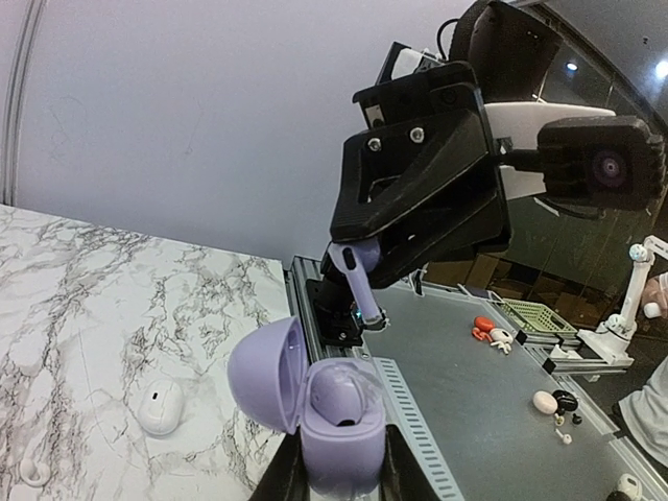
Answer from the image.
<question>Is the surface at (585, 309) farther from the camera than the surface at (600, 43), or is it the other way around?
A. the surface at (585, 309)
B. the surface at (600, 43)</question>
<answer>A. the surface at (585, 309)</answer>
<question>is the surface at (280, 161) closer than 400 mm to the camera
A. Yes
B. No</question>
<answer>B. No</answer>
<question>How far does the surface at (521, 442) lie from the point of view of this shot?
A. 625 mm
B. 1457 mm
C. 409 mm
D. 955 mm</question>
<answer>C. 409 mm</answer>
